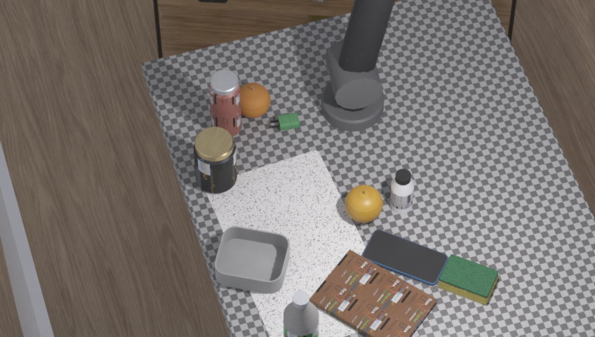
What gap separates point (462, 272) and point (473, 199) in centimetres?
19.5

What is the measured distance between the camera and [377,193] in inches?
149.81

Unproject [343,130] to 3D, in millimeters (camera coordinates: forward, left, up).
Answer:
(3959, -91, 76)

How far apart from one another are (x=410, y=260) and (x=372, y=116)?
33.0 cm

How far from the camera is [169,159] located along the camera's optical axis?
4.944m

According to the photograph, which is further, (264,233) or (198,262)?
(198,262)

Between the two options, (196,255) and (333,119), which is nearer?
(333,119)

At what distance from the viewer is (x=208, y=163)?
12.440 feet

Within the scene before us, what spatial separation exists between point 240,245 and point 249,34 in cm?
128.2

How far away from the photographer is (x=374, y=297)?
3.723 meters

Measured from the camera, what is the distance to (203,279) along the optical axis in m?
4.739

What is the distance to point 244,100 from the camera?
12.915 ft

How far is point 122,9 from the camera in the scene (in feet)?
17.145

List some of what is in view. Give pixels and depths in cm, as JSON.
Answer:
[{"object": "bottle", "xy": [402, 192], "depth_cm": 379.0}, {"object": "plug", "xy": [287, 121], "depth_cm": 395.4}]

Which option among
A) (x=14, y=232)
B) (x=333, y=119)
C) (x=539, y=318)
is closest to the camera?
(x=14, y=232)

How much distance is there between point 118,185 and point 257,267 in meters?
1.190

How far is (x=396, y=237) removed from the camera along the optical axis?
3.805 metres

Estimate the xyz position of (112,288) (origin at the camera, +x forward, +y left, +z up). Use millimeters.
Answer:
(4725, 438, -283)
